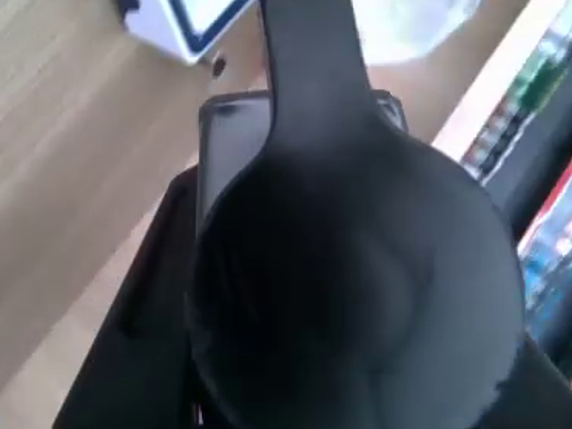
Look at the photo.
**What's the distance from my viewpoint to the surface at (42, 141) in centimeters?**
37.3 centimetres

**What is the depth value of the surface at (28, 263) in centimeters?**
44.7 centimetres

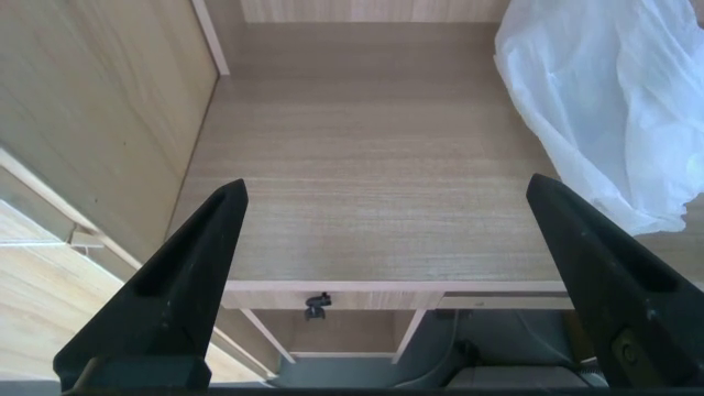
**What's the distance from my viewpoint to the surface at (552, 374) in centimeters?**
90.2 centimetres

**What is the depth value of the surface at (437, 134) in centimeters?**
46.1 centimetres

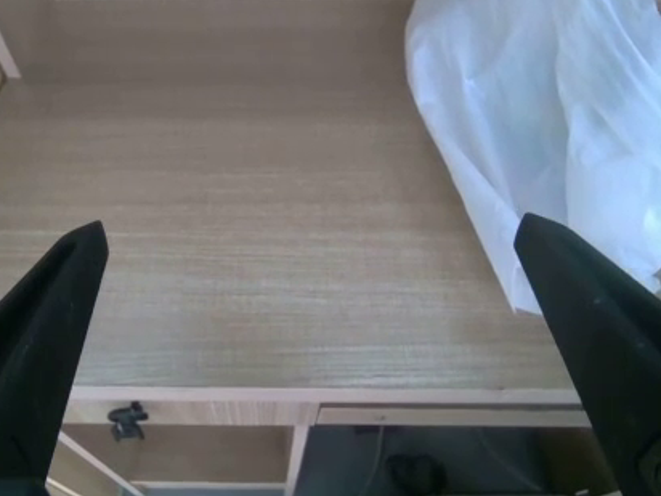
**What's the distance from my viewpoint to the surface at (79, 31) in centimeters?**
52.9 centimetres

**What is the depth value of the surface at (398, 378) in centimeters?**
36.4 centimetres

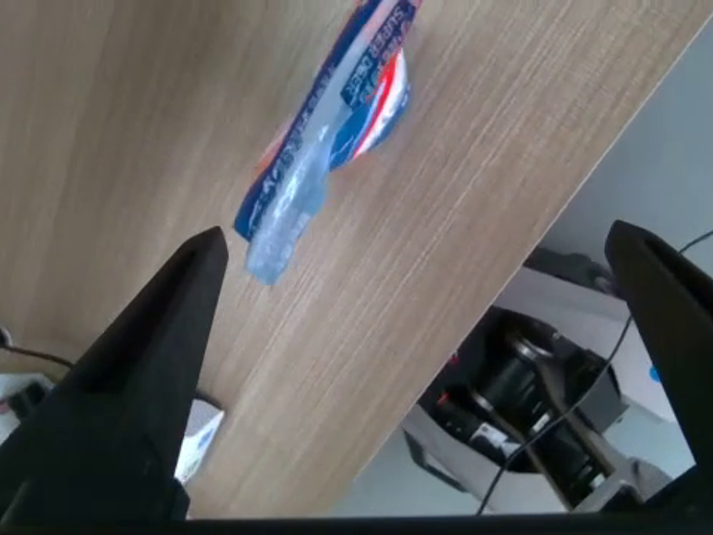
**What's the distance from my viewpoint to the surface at (588, 46) in centimeters?**
29.6 centimetres

**What is the depth value of the surface at (685, 396) in centimeters?**
8.7 centimetres

